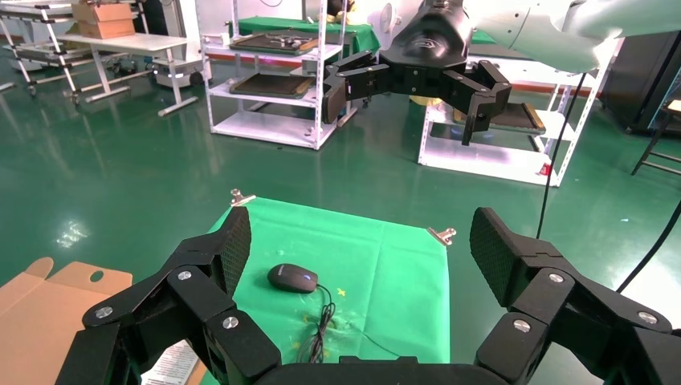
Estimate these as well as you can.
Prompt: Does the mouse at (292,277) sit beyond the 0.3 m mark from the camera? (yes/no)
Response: yes

